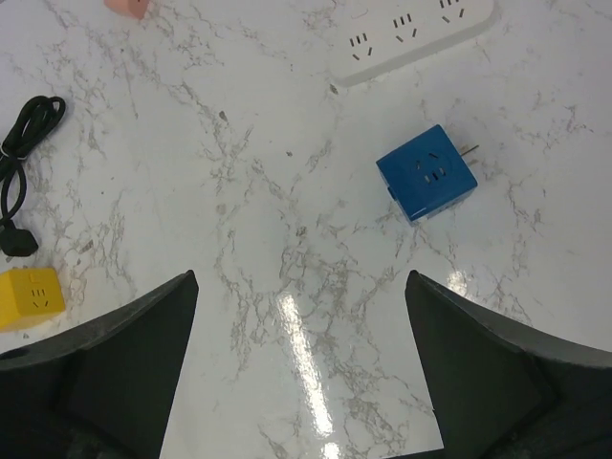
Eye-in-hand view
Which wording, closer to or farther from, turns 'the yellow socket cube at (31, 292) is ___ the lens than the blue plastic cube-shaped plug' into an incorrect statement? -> closer to
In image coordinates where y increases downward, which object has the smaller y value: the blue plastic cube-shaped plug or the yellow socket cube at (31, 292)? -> the blue plastic cube-shaped plug
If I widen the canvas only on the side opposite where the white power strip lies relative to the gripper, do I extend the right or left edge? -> left
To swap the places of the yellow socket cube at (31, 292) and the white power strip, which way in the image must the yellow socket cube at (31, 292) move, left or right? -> right
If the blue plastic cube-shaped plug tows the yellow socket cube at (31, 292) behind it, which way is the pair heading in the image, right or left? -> right
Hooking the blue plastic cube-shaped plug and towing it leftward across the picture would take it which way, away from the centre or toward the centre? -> toward the centre
